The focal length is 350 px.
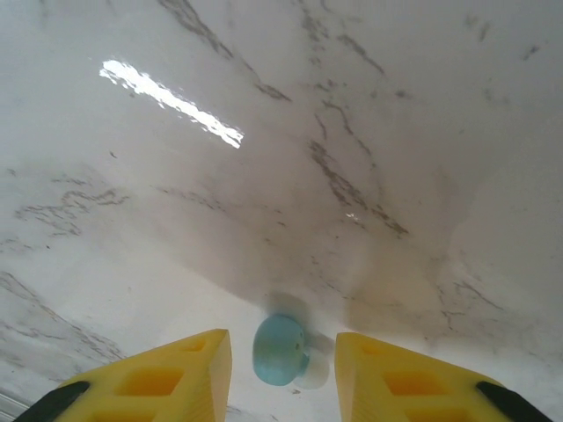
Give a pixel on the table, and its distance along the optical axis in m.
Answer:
[264, 133], 0.073 m

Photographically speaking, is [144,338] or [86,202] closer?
[86,202]

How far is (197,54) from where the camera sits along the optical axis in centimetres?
6.7

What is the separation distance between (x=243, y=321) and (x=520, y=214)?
79 mm

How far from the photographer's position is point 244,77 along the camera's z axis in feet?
0.221

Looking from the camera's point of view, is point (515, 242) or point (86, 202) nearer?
point (515, 242)

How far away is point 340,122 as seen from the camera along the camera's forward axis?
0.222 ft

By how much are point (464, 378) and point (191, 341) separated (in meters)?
0.058

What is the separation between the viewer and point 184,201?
3.45 inches

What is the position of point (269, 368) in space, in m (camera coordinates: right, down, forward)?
(-0.003, 0.043, 0.097)

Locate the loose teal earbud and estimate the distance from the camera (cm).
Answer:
(278, 349), 9.6 cm

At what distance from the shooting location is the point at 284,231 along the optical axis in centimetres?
8.5

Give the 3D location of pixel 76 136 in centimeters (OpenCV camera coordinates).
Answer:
(-5.0, -1.9, 8.4)

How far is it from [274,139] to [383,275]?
1.69 inches

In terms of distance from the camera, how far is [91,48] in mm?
71

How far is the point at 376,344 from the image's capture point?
8.0 centimetres

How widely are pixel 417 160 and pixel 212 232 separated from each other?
5.3 centimetres

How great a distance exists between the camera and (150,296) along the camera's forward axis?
11.2 centimetres

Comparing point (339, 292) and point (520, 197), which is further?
point (339, 292)
